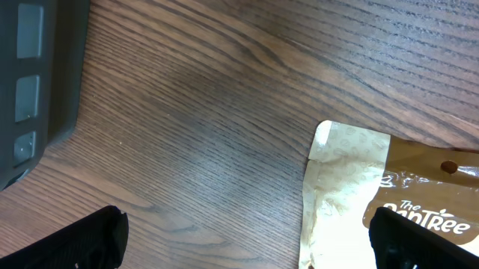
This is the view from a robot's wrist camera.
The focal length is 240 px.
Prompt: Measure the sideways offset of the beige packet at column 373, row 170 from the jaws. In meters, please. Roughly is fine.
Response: 0.08 m right

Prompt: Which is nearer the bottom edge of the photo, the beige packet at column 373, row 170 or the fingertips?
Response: the fingertips

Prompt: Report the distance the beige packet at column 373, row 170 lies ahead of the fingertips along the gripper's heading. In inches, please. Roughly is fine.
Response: 2 in

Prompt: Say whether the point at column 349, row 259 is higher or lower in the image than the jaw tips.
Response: lower

